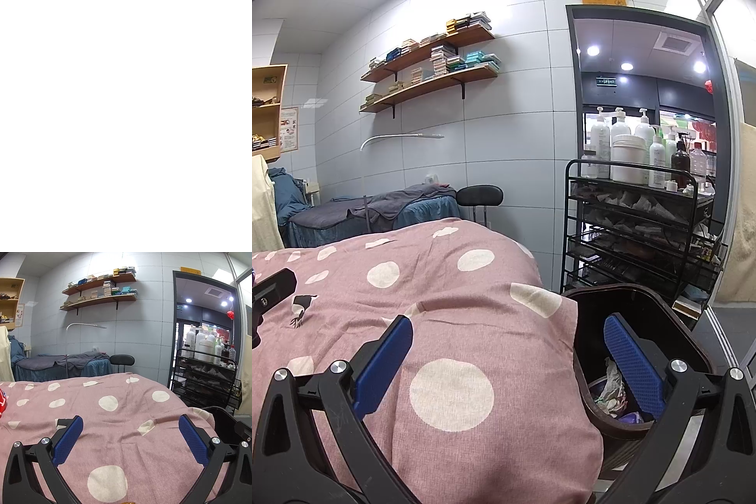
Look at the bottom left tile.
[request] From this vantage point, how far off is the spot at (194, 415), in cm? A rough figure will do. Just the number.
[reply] 28
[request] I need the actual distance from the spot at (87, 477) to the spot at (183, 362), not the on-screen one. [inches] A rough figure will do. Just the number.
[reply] 36
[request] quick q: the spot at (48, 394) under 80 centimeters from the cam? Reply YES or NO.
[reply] YES.
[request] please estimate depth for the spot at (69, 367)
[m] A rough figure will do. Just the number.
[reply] 0.99
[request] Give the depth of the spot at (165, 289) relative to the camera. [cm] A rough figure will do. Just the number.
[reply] 115
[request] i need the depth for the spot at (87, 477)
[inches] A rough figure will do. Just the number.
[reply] 5
